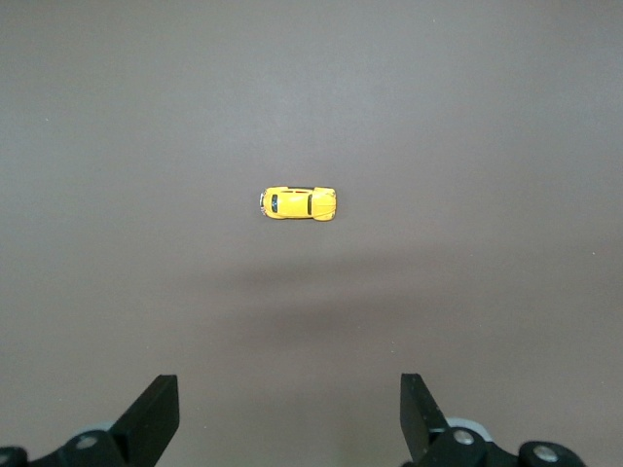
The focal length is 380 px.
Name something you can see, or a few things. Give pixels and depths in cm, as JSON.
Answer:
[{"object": "yellow beetle car", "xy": [299, 204], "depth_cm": 53.7}]

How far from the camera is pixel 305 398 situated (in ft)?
2.019

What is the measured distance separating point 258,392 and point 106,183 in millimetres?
401

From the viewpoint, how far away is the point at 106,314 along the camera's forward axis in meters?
0.590

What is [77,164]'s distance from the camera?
55.0 centimetres

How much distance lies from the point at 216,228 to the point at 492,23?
487mm

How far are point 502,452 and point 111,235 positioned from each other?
0.590 metres

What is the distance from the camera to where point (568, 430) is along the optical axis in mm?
626

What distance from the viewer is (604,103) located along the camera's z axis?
53.8cm

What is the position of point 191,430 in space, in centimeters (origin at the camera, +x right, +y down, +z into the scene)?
(-20.5, 32.1, 62.4)

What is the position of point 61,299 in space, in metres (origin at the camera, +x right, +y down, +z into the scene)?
(-0.395, 0.096, 0.585)

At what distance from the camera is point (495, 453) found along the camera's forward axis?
103 mm

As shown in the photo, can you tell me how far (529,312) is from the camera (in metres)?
0.592

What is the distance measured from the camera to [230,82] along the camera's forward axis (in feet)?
1.742

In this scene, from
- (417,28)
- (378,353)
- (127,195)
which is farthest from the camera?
(378,353)

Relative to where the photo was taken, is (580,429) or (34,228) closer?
(34,228)

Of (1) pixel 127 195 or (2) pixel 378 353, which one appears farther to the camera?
(2) pixel 378 353

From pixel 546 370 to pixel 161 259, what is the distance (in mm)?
640
